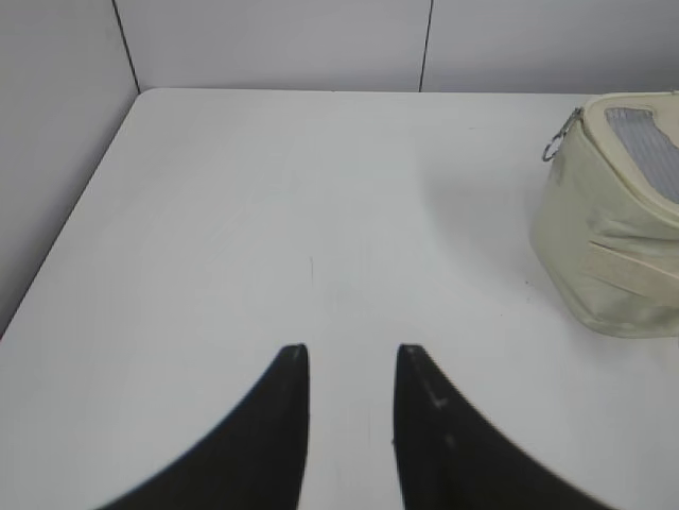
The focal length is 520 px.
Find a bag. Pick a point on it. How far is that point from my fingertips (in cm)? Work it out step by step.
Where the fingertips would meet: at (351, 392), depth ≈ 12.0 cm
Bag: at (611, 234), depth ≈ 36.5 cm
Forward = object depth − fingertip depth = 36.5 − 12.0 = 24.5 cm
Right of the fingertips ≈ 18.6 cm
Down from the fingertips ≈ -3.8 cm
Distance = √(forward² + right² + down²) = √(24.5² + 18.6² + (-3.8)²) = 31.0 cm
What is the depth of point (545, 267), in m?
0.47
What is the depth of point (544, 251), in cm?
47.1
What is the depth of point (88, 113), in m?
0.60
